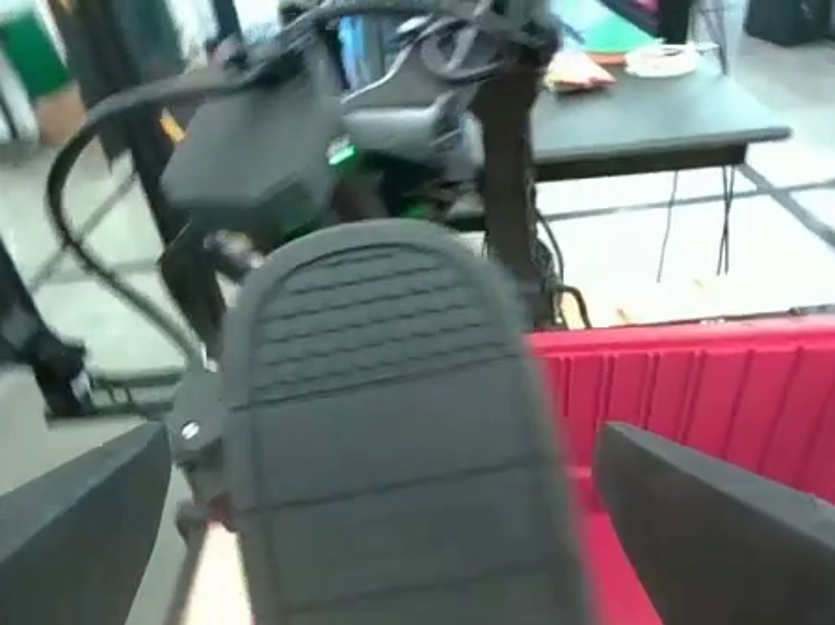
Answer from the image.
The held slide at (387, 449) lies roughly 1.8cm from the fingertips.
